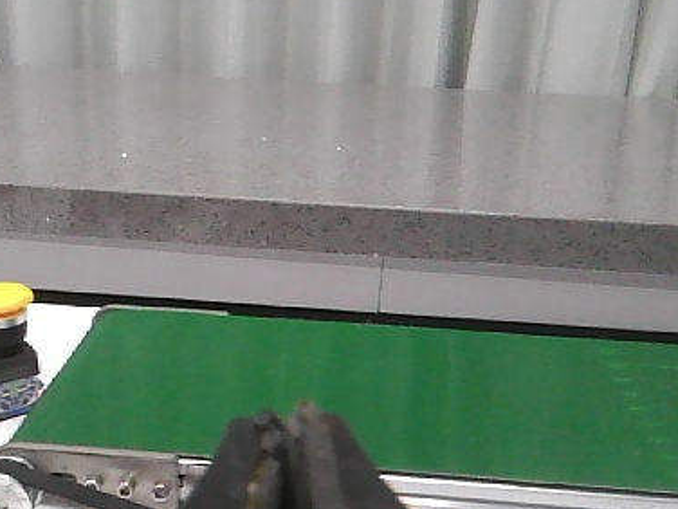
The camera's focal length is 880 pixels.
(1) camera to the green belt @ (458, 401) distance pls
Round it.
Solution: 0.43m
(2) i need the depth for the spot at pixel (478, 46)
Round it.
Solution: 1.22m
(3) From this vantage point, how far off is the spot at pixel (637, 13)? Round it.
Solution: 1.21m
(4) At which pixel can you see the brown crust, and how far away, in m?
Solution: not in this picture
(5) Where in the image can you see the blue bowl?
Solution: no blue bowl in this image
